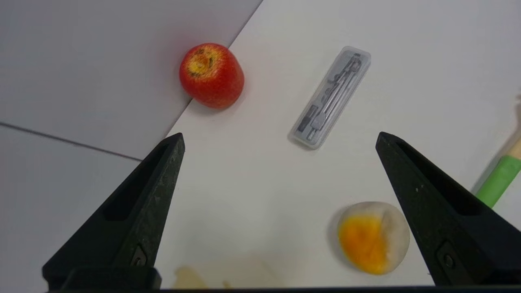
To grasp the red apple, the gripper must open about 0.08m.
